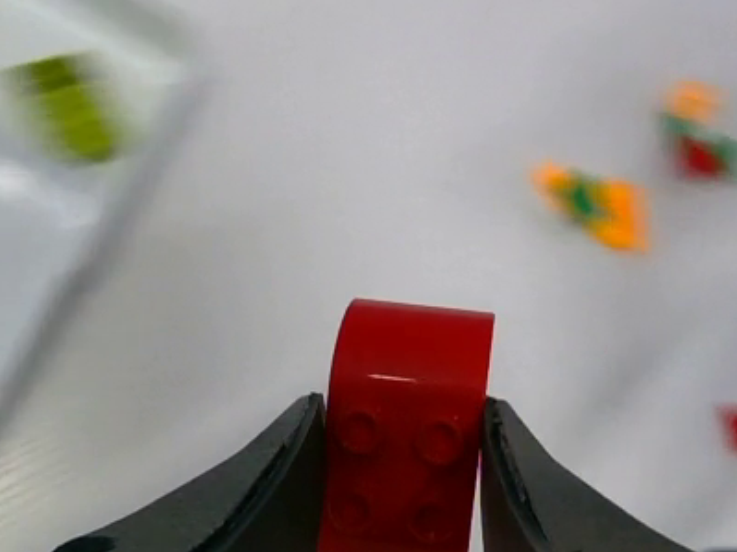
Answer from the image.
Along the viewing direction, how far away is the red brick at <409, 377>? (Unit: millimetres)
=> 139 millimetres
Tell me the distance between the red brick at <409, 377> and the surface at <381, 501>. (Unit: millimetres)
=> 26 millimetres
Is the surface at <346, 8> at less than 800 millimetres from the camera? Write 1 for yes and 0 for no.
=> 1
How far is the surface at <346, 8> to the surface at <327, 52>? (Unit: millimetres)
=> 35 millimetres
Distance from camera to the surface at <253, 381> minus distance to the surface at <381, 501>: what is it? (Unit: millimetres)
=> 221 millimetres
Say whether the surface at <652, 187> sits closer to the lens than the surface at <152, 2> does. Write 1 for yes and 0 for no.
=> 0
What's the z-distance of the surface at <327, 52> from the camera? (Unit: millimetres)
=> 431 millimetres
